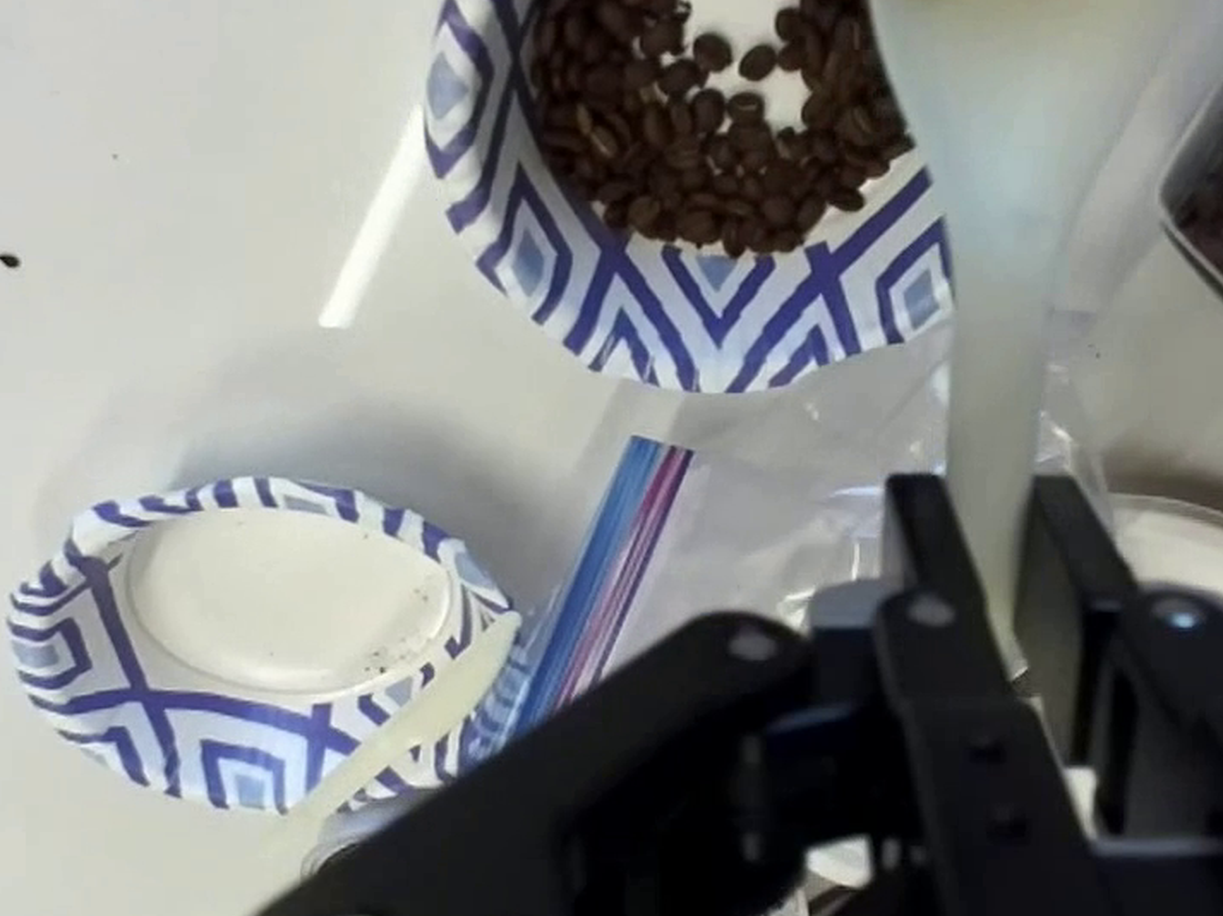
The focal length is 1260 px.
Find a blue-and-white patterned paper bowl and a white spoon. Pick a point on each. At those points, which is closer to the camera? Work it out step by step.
Blue-and-white patterned paper bowl: pixel (225, 745), depth ≈ 42.2 cm
White spoon: pixel (1024, 36), depth ≈ 15.0 cm
Depths: 15.0 < 42.2
Closer to the camera: white spoon
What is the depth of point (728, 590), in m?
0.398
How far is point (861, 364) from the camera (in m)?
0.354
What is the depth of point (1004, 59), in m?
0.152
